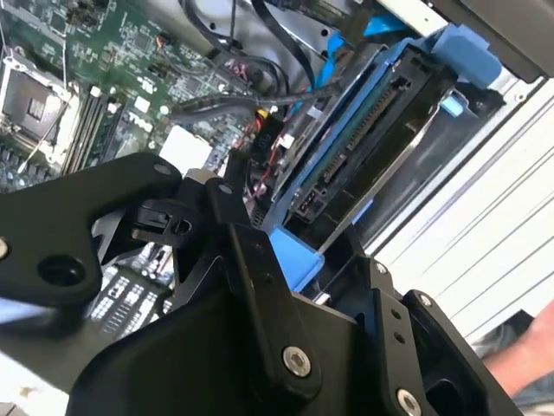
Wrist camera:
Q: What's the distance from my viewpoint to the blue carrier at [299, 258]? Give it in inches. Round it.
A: About 6 inches
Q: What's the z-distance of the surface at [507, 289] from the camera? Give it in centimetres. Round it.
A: About 42 centimetres
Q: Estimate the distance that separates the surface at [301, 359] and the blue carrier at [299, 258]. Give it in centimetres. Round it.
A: About 8 centimetres
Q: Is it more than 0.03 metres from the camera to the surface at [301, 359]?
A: Yep
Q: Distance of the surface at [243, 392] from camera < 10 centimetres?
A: Yep
